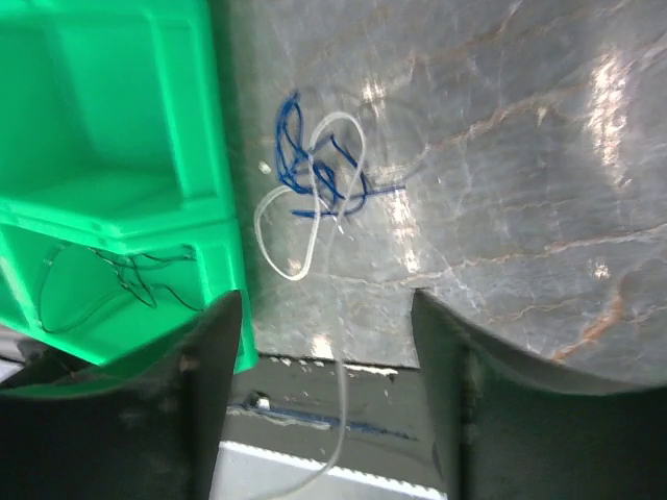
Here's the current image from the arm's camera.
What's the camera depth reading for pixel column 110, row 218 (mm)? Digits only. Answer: 223
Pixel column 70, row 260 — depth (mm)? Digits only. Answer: 330
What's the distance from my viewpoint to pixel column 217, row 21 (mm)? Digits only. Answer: 228
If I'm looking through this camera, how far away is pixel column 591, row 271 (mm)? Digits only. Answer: 201
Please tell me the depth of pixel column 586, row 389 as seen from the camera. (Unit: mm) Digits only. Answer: 61
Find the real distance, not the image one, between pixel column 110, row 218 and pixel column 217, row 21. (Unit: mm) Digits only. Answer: 126
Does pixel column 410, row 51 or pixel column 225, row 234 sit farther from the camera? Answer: pixel column 225, row 234
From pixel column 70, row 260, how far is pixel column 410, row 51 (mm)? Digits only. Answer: 304
